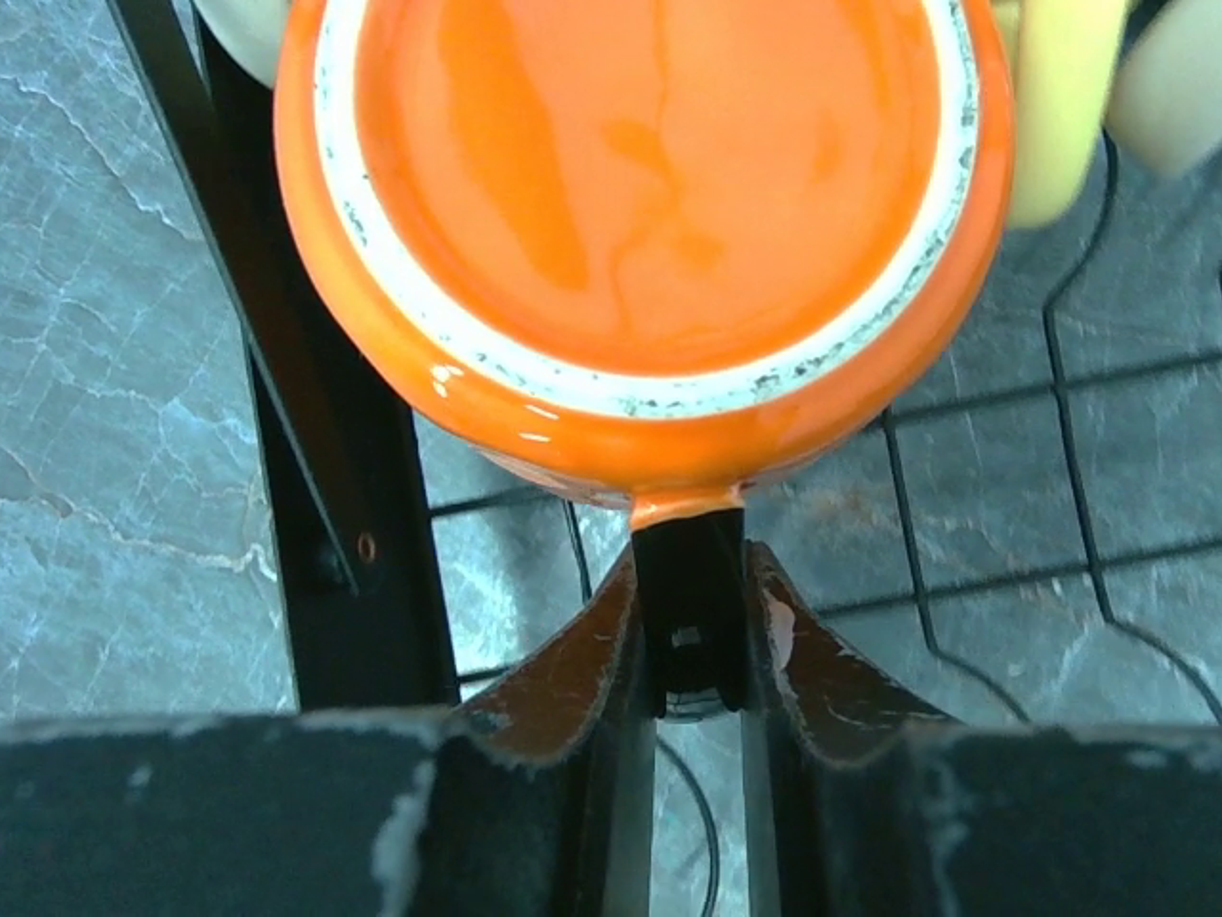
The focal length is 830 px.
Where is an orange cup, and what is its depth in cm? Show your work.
Location: (650, 230)
Opposite edges: (304, 264), (990, 264)
Span in pixels = 990 - 304 = 686 px
Actual span ≈ 8.6 cm
Depth = focal length · actual span / span in pixels = 830 · 8.6 / 686 = 10.4 cm
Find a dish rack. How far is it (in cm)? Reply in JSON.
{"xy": [317, 478], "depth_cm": 13.6}
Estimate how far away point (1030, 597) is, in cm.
19.0
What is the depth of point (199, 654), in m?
0.214
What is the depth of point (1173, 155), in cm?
12.4
